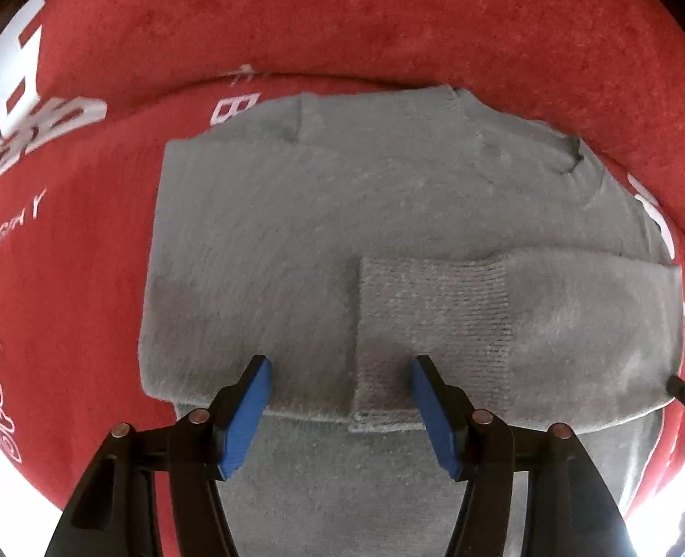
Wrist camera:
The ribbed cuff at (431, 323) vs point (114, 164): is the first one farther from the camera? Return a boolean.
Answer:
False
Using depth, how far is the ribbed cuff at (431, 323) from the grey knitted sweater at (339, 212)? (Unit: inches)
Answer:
The segment joining the ribbed cuff at (431, 323) and the grey knitted sweater at (339, 212) has a length of 3.0 inches.
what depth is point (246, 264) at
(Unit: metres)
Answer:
The depth of point (246, 264) is 0.142 metres.
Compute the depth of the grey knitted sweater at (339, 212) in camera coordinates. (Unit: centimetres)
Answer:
Looking through the camera, the grey knitted sweater at (339, 212) is about 15.3 centimetres away.
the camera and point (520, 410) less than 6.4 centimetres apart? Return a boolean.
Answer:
False
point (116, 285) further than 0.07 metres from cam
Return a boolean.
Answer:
True
